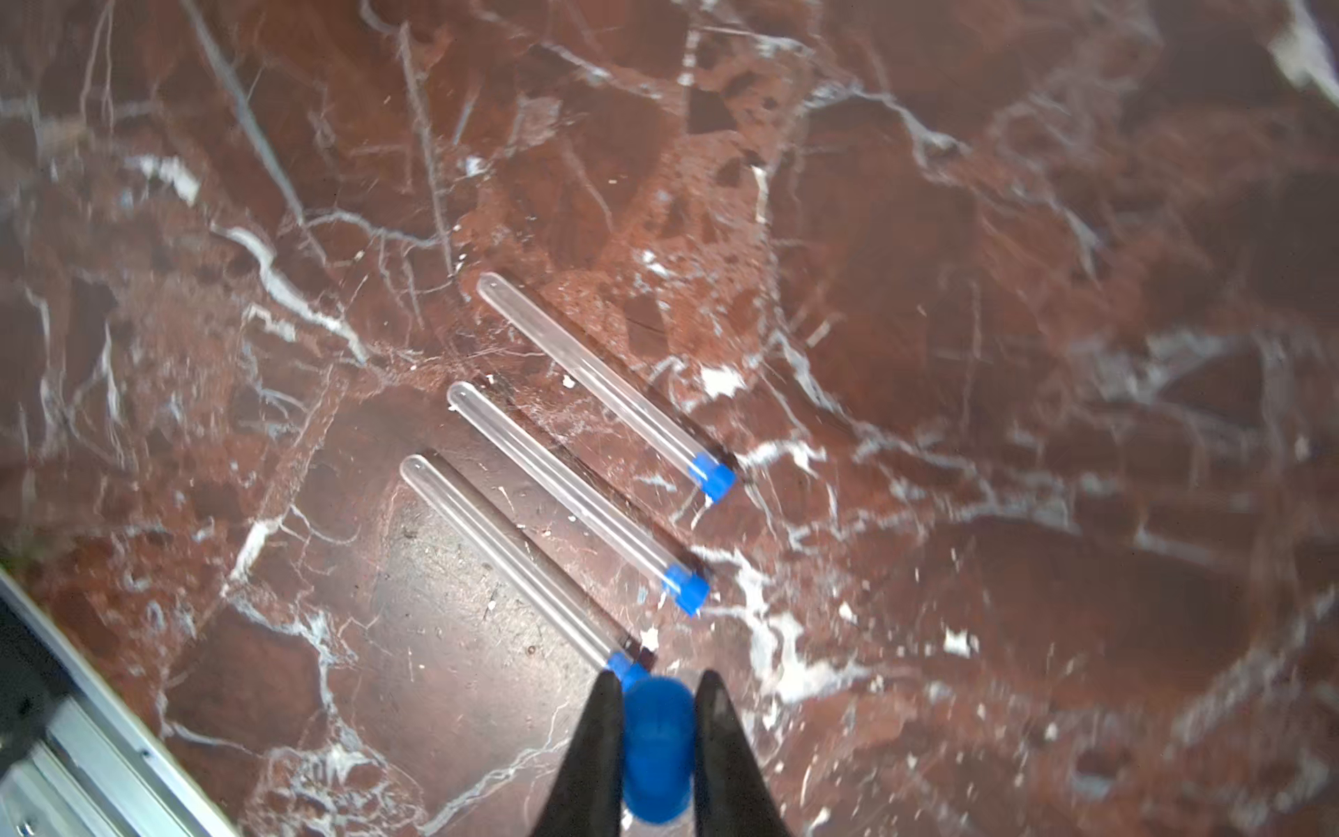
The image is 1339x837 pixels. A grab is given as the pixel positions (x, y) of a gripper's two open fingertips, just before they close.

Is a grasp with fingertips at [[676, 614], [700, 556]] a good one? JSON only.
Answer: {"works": true}

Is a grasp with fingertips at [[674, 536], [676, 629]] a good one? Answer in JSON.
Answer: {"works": true}

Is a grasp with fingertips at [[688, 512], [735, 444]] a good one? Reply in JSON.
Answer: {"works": false, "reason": "off_balance"}

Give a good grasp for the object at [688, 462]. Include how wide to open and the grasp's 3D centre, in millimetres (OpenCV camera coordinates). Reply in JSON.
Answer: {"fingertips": [[575, 410], [621, 347]], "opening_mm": 38, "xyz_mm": [-28, -20, 240]}

